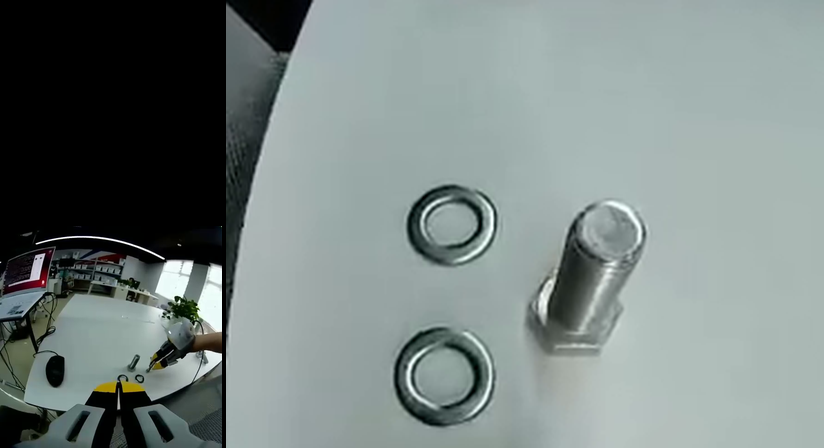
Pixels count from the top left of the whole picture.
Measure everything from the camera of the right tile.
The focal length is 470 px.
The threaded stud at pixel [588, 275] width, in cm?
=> approx. 1.9 cm
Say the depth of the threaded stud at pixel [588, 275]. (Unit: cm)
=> approx. 12.0 cm
